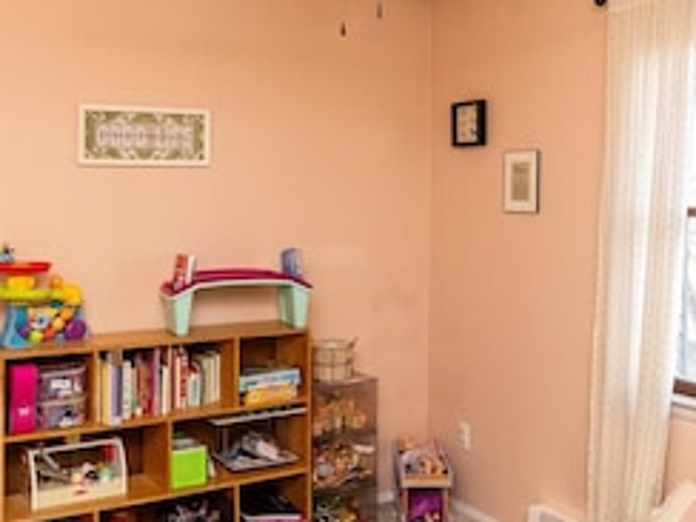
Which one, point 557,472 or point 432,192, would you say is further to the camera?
point 432,192

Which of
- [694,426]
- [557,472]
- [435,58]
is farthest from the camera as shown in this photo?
[435,58]

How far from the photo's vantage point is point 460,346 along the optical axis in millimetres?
4164

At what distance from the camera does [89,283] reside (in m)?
3.59

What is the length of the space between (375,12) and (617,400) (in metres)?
2.15

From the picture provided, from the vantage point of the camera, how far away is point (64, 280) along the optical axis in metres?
3.52

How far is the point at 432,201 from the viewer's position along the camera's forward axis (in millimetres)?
4364

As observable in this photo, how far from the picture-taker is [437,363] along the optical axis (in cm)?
432

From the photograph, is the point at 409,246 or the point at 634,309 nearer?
the point at 634,309

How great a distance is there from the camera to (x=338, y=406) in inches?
156

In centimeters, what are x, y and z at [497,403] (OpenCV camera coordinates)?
(69, 65, 393)

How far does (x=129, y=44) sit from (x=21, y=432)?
1.59 m

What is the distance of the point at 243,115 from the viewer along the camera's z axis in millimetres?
3903

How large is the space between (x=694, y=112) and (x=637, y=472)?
1.27 meters

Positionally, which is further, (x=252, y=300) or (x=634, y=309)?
(x=252, y=300)

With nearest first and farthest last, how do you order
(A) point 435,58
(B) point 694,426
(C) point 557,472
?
(B) point 694,426 → (C) point 557,472 → (A) point 435,58

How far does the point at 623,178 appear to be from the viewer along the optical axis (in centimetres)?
315

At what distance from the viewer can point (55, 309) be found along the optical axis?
338 centimetres

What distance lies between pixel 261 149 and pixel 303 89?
36 centimetres

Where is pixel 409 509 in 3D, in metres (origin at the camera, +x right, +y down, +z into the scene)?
(0.29, 1.15, 3.98)

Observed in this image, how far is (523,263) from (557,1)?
1.08 metres

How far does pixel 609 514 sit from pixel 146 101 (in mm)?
2462

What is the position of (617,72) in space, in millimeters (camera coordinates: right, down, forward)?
(991, -683, 3199)
